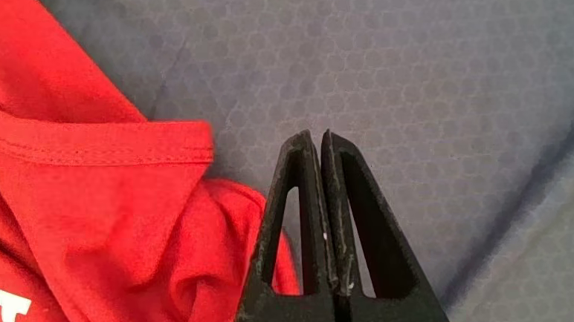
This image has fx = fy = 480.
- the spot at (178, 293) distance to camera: 180 mm.
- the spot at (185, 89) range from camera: 190 mm.
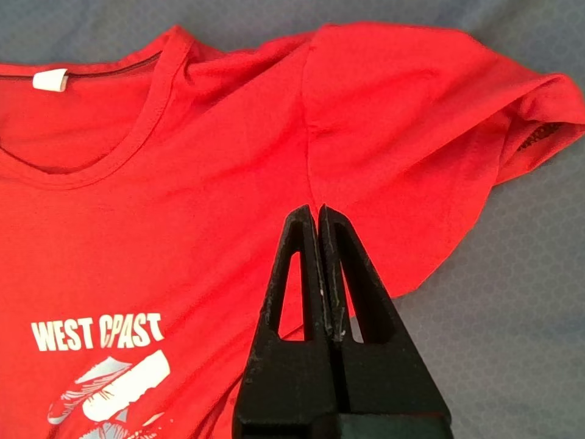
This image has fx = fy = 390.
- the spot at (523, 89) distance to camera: 220 mm.
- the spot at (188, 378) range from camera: 303 mm.
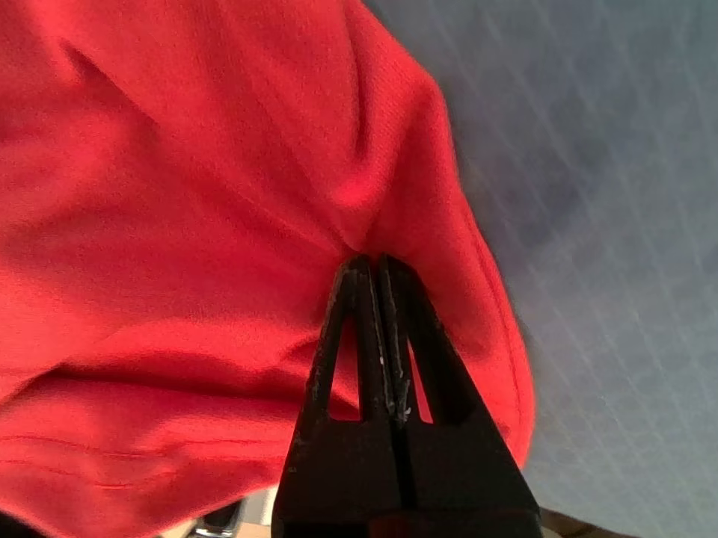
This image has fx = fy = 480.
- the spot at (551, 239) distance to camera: 104 mm.
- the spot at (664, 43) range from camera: 78 mm.
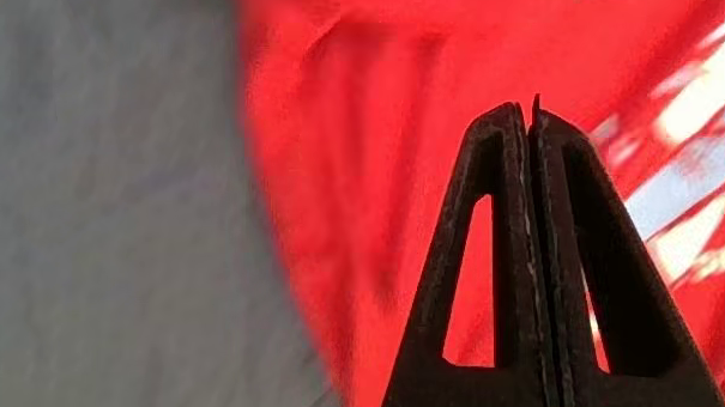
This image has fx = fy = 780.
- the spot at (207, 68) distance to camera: 209 mm.
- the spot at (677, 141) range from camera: 267 mm.
